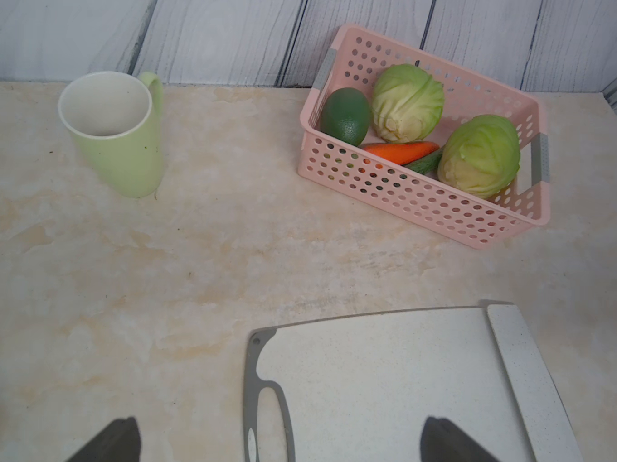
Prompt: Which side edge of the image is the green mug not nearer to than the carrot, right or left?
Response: right

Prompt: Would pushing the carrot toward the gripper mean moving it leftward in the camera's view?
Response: yes

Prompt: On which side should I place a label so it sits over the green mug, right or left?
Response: left

